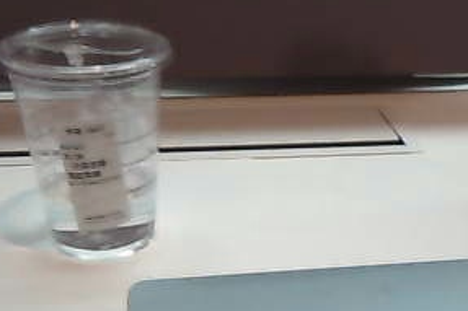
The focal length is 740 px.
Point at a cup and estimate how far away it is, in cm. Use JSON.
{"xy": [85, 77], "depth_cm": 38.8}
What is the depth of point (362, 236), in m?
0.487
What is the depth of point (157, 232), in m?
0.487
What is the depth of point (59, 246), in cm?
45.9
